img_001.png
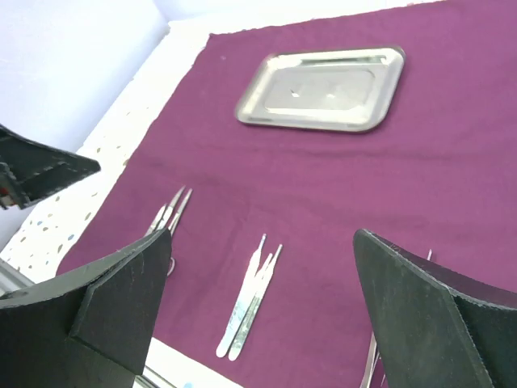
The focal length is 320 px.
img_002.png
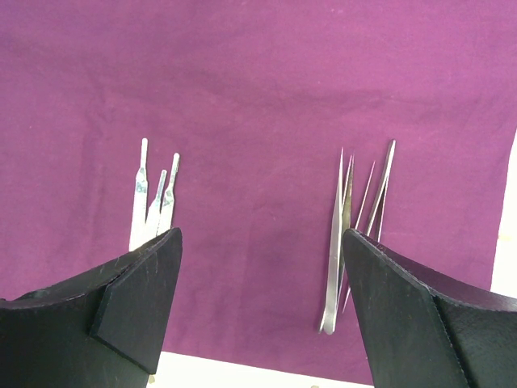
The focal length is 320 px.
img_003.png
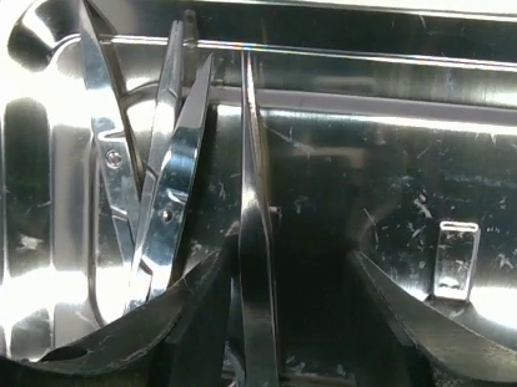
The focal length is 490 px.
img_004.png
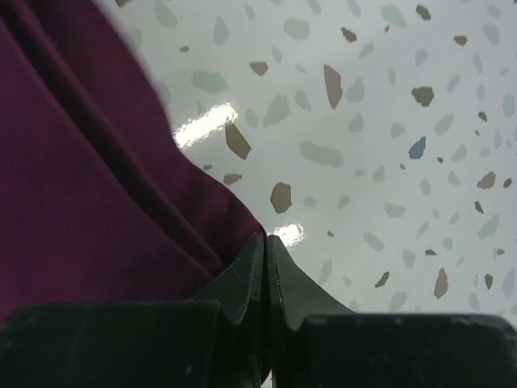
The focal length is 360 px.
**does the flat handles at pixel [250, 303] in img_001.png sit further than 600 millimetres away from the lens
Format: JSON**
{"result": false}

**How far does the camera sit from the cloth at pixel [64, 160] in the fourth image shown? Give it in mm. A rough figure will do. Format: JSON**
{"result_mm": 177}

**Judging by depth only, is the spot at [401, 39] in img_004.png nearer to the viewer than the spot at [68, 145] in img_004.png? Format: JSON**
{"result": false}

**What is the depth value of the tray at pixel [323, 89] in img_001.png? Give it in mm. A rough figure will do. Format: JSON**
{"result_mm": 486}

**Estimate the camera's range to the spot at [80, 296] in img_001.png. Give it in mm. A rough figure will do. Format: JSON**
{"result_mm": 76}

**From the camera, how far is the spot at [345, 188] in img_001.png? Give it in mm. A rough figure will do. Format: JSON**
{"result_mm": 384}

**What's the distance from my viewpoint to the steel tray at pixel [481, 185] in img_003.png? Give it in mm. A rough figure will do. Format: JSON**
{"result_mm": 141}

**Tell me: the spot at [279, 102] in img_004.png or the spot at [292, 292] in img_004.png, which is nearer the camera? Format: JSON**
{"result": "spot at [292, 292] in img_004.png"}

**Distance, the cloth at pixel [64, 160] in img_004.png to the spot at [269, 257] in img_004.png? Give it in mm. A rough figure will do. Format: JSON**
{"result_mm": 124}

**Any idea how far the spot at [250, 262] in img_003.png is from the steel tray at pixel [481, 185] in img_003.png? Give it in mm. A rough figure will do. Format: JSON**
{"result_mm": 73}

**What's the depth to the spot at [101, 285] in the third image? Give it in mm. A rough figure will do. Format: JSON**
{"result_mm": 161}

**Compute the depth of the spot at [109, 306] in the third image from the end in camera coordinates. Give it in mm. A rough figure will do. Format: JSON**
{"result_mm": 79}

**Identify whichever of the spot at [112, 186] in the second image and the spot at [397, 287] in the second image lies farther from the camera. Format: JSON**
{"result": "spot at [112, 186] in the second image"}

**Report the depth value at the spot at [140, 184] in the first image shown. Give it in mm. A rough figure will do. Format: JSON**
{"result_mm": 546}

